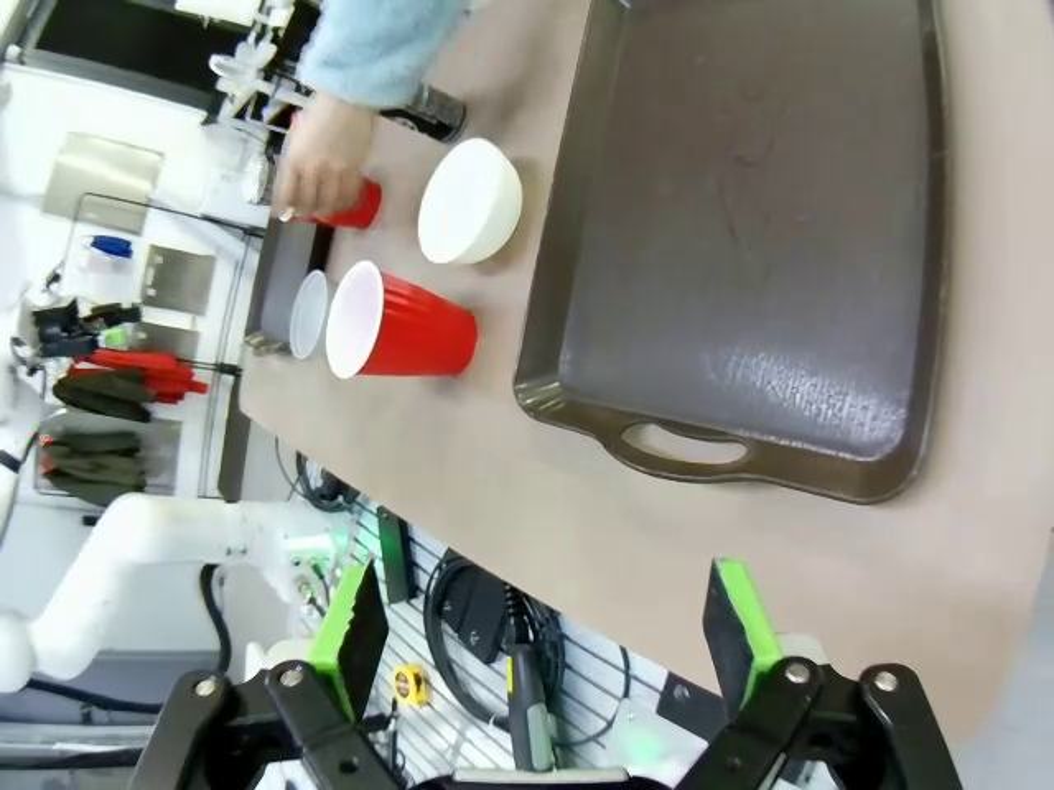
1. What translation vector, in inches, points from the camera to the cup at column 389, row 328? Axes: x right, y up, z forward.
(-4.3, 2.4, 18.0)
